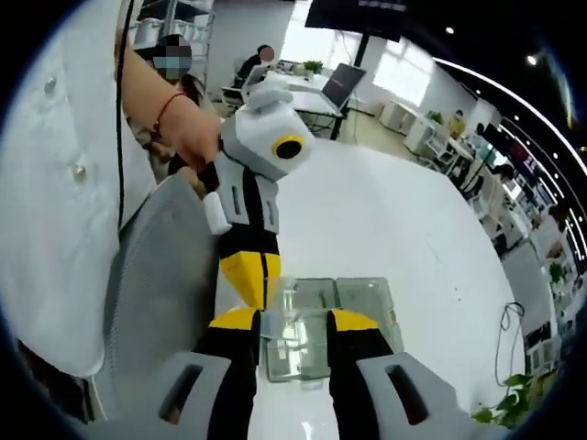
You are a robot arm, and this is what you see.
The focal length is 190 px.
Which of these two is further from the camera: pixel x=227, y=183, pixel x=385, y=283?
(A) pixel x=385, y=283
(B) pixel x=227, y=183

(A) pixel x=385, y=283

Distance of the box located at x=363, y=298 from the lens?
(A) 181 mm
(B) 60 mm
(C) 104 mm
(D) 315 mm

(D) 315 mm

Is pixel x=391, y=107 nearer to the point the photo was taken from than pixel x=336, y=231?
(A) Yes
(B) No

(B) No

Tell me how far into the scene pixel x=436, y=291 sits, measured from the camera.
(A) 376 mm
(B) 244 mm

(A) 376 mm

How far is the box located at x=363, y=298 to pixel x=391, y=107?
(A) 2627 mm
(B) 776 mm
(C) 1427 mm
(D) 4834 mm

(D) 4834 mm

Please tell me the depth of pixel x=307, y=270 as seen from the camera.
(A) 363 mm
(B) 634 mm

(A) 363 mm

